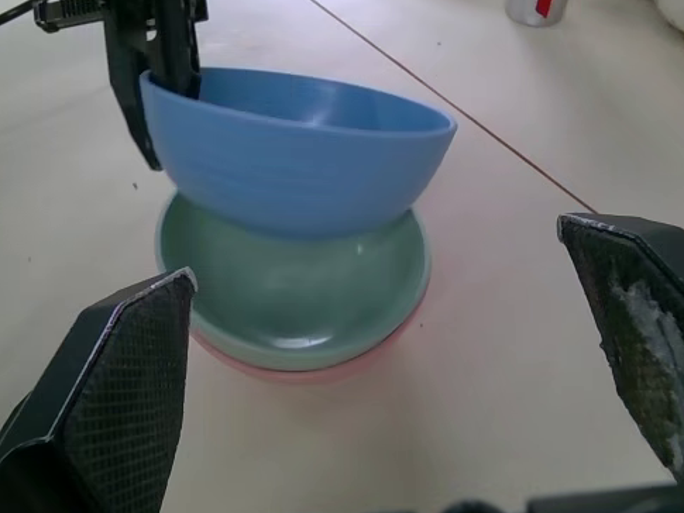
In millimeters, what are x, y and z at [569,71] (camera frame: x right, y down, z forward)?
(183, -149, 444)

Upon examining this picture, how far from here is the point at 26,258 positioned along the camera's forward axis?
0.331 meters

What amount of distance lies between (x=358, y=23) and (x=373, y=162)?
13.70 inches

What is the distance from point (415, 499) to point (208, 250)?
0.152 meters

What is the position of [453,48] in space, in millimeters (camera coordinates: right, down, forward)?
(94, -176, 463)

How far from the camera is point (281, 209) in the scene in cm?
20.0

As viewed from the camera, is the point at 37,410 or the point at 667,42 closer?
the point at 37,410

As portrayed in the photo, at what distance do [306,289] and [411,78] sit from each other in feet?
0.778

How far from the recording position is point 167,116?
0.188 metres

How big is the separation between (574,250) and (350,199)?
0.361 feet

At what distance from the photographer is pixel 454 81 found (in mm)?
436

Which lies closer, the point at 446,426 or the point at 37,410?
the point at 37,410

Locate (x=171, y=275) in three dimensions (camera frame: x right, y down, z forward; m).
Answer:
(-0.029, 0.003, 0.094)

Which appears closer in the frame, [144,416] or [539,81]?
[144,416]

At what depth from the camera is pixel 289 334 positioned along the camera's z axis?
274 millimetres

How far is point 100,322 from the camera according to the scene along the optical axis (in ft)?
0.242

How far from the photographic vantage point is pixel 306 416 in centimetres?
26.2

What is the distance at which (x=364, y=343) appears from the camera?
0.781 ft

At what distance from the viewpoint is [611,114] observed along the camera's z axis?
0.411 m

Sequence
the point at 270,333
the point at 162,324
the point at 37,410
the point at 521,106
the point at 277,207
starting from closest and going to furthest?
the point at 37,410
the point at 162,324
the point at 277,207
the point at 270,333
the point at 521,106

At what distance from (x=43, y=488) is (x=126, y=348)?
0.75 inches

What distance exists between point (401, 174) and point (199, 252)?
4.97 inches

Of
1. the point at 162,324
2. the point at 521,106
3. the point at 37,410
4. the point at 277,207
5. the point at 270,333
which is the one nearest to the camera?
the point at 37,410
